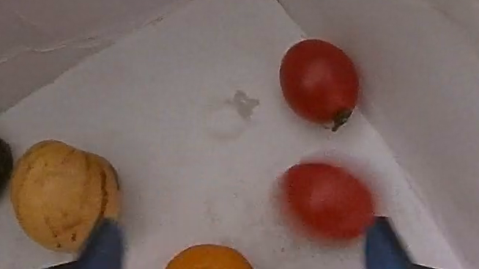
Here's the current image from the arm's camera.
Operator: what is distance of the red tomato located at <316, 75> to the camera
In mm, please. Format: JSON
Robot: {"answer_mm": 183}
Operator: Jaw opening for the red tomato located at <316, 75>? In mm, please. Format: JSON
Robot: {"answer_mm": 36}
